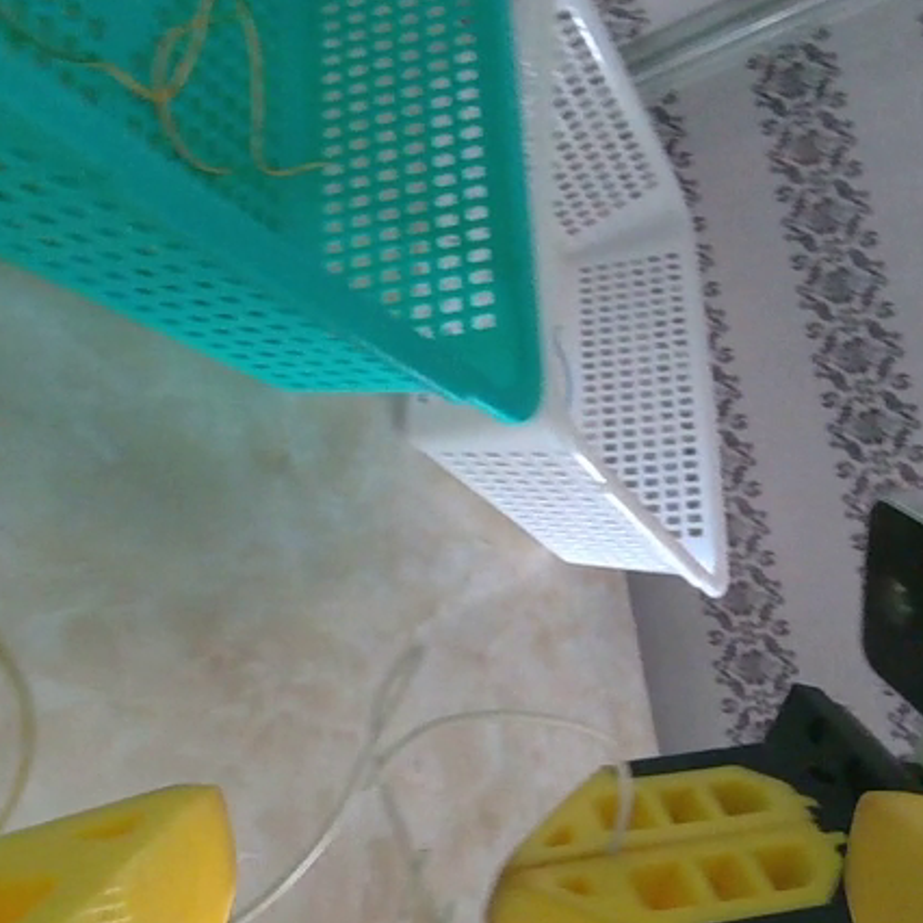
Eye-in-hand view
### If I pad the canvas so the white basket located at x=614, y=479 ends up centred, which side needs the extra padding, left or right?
right

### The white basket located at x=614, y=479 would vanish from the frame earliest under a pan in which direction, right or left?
left

